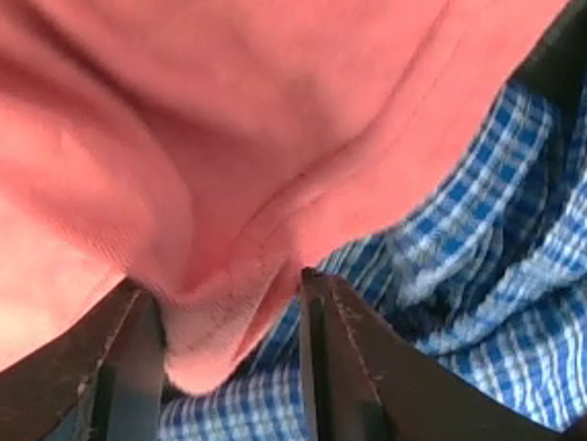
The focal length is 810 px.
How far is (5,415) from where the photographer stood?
77 mm

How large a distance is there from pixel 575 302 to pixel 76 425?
0.435 feet

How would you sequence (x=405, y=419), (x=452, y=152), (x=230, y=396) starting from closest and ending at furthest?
(x=405, y=419) → (x=452, y=152) → (x=230, y=396)

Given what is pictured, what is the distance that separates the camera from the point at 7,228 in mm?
168

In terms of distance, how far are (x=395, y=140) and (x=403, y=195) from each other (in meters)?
0.012

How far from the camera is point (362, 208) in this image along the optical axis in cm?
16.1

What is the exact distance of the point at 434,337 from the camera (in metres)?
0.179

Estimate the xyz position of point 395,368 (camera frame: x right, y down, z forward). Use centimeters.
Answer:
(1.2, 1.7, 9.5)

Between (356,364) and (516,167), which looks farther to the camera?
(516,167)

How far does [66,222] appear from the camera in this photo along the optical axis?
0.154 m

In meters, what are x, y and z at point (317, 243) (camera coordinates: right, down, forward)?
(0.005, 0.005, 0.166)

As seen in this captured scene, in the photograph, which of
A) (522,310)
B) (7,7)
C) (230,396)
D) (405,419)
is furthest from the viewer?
(230,396)

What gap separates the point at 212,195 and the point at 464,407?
0.288 feet

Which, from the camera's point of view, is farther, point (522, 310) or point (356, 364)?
point (522, 310)

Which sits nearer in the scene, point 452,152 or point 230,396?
point 452,152

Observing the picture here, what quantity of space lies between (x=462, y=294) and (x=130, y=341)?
0.310 ft

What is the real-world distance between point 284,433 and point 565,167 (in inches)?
3.63

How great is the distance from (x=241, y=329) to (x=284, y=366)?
0.040 metres

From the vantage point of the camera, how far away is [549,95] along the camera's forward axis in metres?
0.186

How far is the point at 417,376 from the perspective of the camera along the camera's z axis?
93 mm

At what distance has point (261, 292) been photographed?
0.543ft

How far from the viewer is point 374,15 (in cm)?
14.4

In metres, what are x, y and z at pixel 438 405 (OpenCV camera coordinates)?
(0.015, 0.019, 0.084)
